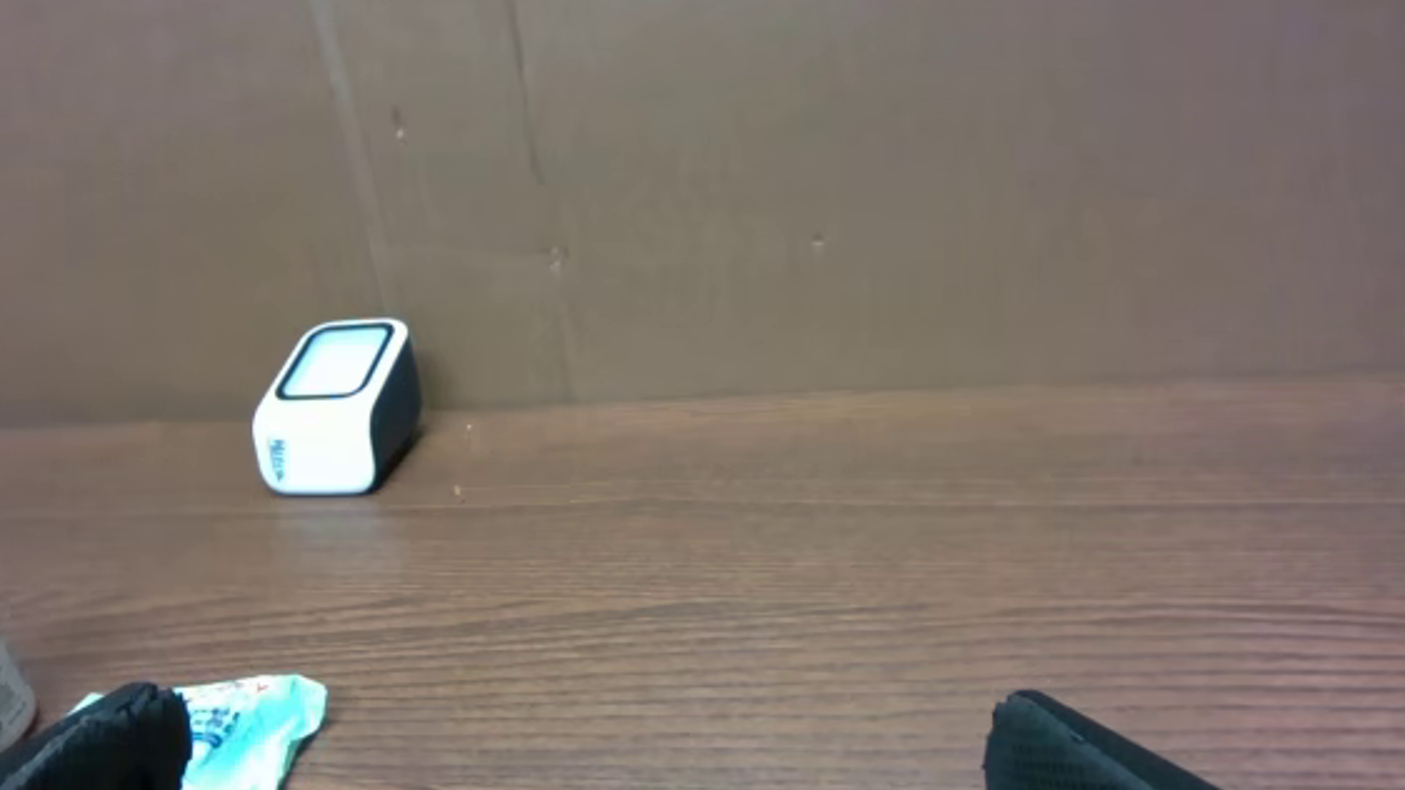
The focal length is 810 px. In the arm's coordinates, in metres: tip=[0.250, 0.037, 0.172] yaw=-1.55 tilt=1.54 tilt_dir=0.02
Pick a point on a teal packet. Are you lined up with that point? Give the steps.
Teal packet: pixel (256, 713)
Where the gripper would land if it went straight down: below the picture
Gap right in the picture ≈ -0.167 m
Gap up in the picture ≈ 0.183 m
Picture right, in the arm's axes = (cos(yaw), sin(yaw)) = (cos(-1.55), sin(-1.55)) = (0.021, -1.000)
Picture up, in the arm's axes = (-sin(yaw), cos(yaw)) = (1.000, 0.021)
Move = gap right · picture right + gap up · picture up = -0.167 · (0.021, -1.000) + 0.183 · (1.000, 0.021) = (0.179, 0.171) m
Goal = tip + move = (0.250, 0.037) + (0.179, 0.171) = (0.429, 0.208) m
Length of the move = √(0.179² + 0.171²) = 0.248 m
Lined up (within 0.02 m)? 0.248 ≥ 0.02, so no
